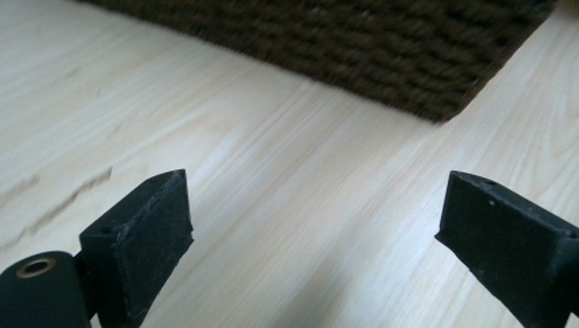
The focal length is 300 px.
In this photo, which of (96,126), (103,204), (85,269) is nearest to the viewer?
(85,269)

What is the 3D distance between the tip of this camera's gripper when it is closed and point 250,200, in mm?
63

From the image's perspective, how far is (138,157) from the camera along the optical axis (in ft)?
0.568

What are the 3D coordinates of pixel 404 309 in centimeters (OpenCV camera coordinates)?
(5.6, 7.1, 14.4)

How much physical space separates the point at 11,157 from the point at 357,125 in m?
0.205

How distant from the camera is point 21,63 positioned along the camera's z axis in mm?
198

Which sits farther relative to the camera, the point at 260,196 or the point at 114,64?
the point at 114,64

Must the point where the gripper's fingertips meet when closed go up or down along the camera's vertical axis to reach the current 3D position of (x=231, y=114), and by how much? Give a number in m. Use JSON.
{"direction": "up", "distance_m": 0.040}

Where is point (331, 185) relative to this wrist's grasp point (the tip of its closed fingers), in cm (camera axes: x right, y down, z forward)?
(1.5, 0.5, 6.1)

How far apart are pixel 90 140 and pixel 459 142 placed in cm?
23.2

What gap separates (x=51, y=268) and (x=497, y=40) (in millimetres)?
198

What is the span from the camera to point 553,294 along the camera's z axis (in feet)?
0.205

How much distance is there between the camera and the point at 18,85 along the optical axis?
0.190 m

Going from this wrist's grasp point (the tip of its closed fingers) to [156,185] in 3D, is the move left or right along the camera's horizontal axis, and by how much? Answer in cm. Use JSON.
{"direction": "left", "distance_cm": 4.6}

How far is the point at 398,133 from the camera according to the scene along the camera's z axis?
0.195 meters

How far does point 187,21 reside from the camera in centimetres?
21.3

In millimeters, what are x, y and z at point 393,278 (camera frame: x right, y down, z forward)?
(53, 58, 151)

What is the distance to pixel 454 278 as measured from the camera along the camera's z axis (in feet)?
0.502

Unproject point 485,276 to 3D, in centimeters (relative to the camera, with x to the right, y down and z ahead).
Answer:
(5.3, 3.0, 7.9)

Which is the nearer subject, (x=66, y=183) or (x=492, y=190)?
(x=492, y=190)

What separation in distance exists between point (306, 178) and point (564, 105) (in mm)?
206

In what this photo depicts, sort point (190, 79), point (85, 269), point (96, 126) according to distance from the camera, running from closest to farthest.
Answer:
point (85, 269), point (96, 126), point (190, 79)

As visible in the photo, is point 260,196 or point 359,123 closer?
point 260,196

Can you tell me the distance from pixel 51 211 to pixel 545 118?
1.052ft

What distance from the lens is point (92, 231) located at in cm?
6.1

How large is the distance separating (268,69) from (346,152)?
0.085 metres

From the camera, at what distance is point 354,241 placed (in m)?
0.159
